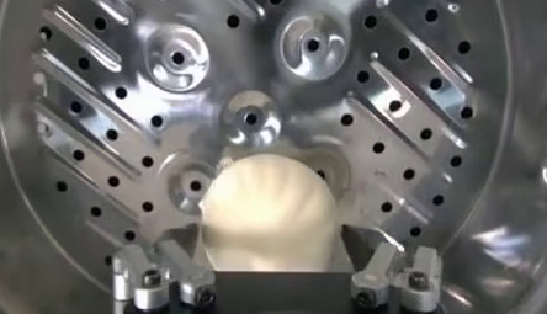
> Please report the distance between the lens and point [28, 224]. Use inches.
approximately 9.1 inches
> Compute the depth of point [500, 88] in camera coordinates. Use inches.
approximately 8.6 inches
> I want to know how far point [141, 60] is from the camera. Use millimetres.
approximately 212 millimetres
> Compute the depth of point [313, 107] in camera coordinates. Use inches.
approximately 8.8 inches
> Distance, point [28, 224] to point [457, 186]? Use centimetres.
approximately 25.1 centimetres
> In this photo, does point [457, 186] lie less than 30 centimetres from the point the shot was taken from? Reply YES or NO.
YES
